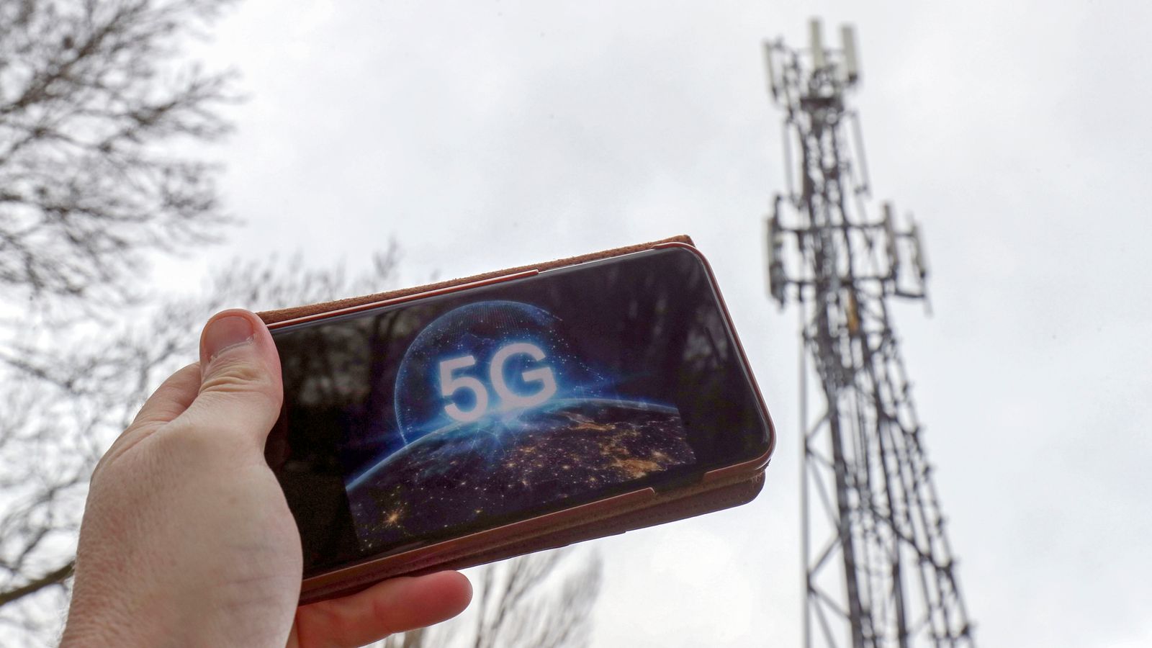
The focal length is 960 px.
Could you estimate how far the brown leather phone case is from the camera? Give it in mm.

approx. 276 millimeters

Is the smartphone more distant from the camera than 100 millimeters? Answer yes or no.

yes

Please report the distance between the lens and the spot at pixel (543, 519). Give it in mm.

approx. 275 millimeters

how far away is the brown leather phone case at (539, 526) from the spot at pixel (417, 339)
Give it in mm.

approx. 68 millimeters

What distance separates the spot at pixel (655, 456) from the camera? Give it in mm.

approx. 282 millimeters

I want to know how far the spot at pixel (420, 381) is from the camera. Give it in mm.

approx. 288 millimeters

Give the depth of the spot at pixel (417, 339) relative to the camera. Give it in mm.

approx. 294 millimeters

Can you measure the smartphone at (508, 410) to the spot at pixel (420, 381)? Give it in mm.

approx. 28 millimeters

